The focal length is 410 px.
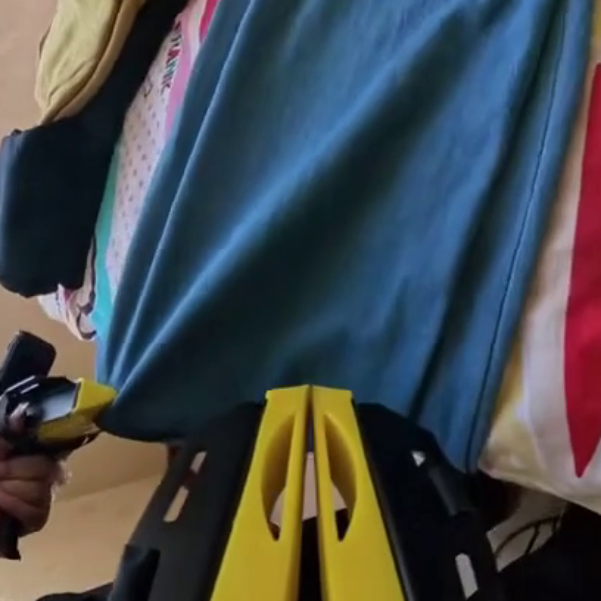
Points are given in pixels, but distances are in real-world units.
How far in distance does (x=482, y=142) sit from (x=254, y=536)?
19.1 centimetres

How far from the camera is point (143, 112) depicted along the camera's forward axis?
0.474 meters

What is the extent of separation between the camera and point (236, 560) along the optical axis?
0.063 m

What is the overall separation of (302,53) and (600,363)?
0.248m

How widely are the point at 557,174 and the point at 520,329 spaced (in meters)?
0.072

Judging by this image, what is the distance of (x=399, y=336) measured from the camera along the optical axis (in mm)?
207

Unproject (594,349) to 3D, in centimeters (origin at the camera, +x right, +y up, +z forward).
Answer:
(12.4, -1.4, 14.9)

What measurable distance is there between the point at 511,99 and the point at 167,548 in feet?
0.713

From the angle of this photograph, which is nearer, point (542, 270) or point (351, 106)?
point (542, 270)

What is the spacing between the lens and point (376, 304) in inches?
8.47

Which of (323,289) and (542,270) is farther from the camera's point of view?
(323,289)

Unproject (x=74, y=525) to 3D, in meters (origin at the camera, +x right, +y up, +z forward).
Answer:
(-0.838, -0.772, 1.210)

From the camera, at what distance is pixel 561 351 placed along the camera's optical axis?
159 millimetres

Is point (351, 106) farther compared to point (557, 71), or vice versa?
point (351, 106)

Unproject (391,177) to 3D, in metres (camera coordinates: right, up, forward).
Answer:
(0.046, 0.065, 0.213)

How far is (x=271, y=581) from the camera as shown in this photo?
0.194ft

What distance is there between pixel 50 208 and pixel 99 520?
1.258 meters

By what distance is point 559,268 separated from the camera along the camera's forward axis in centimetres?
16.0

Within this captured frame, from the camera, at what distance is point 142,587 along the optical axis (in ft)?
0.191

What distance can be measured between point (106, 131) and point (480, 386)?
0.541 meters

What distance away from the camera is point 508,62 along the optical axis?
17.4cm
